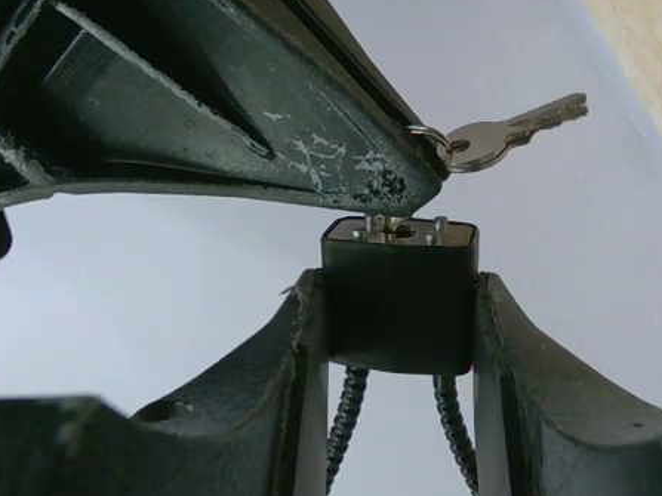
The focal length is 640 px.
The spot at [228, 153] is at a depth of 0.135 m.
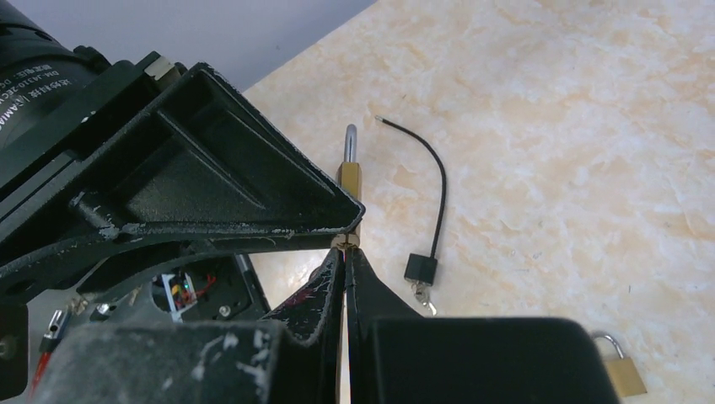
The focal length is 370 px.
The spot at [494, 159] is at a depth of 0.468 m.
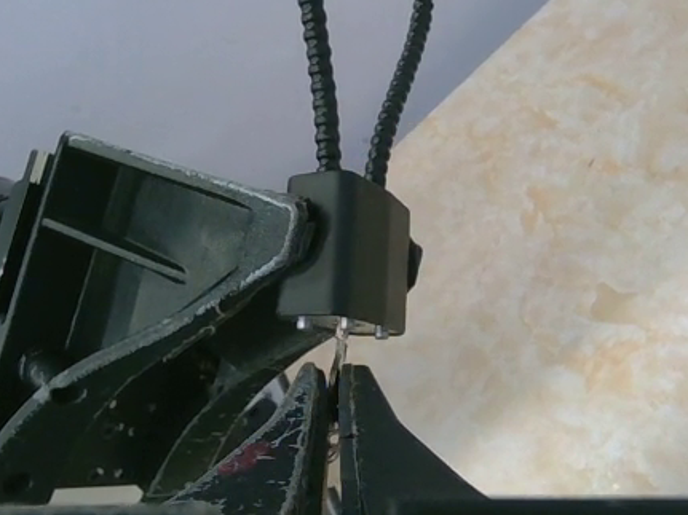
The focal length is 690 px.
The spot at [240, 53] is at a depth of 0.670 m.
